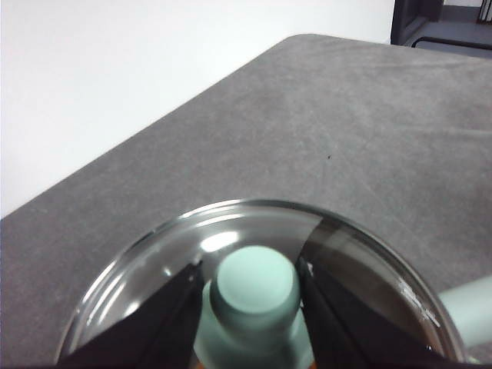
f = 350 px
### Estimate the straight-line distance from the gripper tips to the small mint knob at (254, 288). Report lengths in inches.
0.4 in

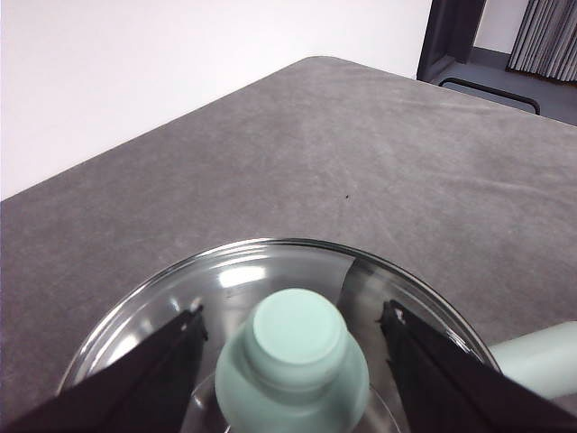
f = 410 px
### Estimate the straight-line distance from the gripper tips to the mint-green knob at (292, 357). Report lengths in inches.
0.5 in

